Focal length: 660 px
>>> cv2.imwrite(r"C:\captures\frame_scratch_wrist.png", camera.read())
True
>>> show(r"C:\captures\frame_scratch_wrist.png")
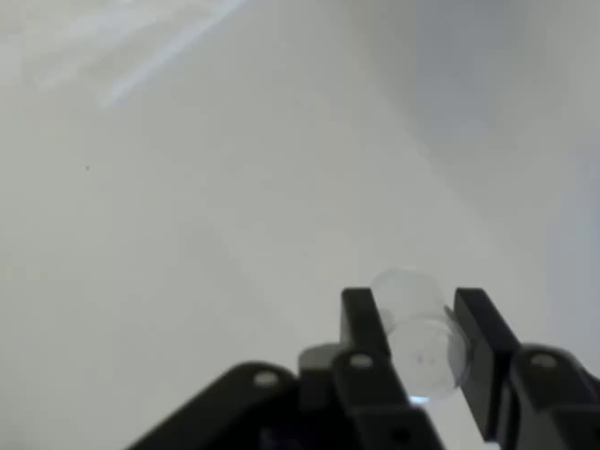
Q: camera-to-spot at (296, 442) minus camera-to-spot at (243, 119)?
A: -13.9 cm
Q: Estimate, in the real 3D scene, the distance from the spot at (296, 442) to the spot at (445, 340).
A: 5.2 cm
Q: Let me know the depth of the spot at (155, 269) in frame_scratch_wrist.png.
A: 27.2 cm
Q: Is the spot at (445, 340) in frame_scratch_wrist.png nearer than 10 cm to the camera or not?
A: no
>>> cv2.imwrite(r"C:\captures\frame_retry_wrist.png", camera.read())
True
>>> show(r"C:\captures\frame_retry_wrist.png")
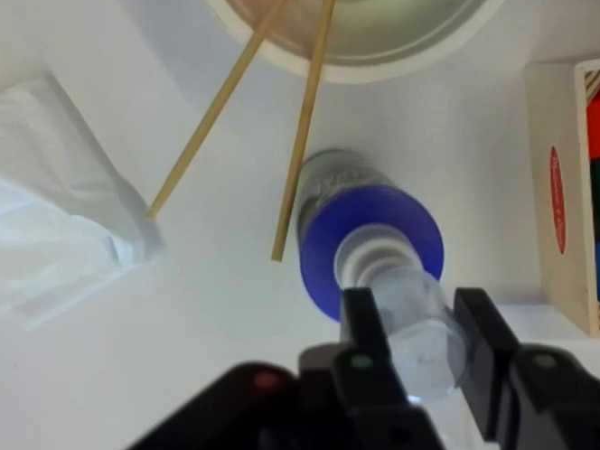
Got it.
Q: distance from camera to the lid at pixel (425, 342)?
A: 14.8 cm
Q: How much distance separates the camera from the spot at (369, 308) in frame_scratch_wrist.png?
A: 15.4 cm
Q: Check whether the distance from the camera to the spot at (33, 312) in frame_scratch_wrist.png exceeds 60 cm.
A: no
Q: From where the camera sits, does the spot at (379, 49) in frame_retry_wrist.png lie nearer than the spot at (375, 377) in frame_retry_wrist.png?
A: no
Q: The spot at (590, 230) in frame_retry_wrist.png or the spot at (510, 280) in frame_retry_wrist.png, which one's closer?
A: the spot at (590, 230) in frame_retry_wrist.png
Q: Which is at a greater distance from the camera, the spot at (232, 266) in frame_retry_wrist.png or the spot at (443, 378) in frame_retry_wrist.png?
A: the spot at (232, 266) in frame_retry_wrist.png
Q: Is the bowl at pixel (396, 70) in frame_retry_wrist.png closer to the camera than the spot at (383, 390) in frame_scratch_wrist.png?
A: no
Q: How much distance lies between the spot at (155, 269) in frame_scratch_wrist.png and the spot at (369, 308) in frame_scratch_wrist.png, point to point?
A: 14.1 cm
